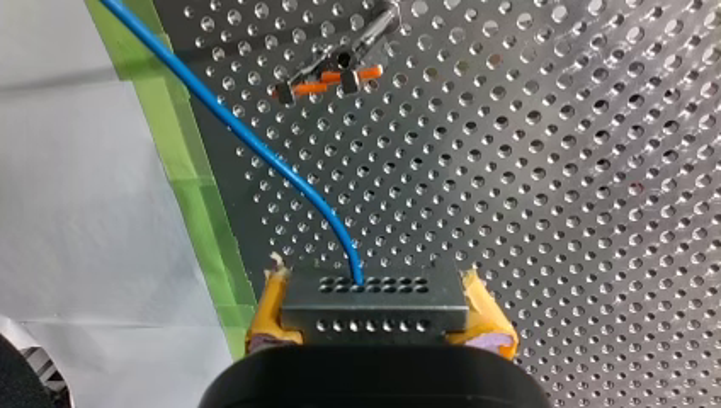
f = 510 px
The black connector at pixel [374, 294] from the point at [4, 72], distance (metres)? 0.419 m
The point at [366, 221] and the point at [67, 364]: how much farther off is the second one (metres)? 0.205 m
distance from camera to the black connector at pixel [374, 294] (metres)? 0.117 m
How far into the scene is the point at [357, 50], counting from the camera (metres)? 0.215 m
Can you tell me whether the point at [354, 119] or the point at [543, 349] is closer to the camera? The point at [354, 119]
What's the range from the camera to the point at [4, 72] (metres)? 0.398 m
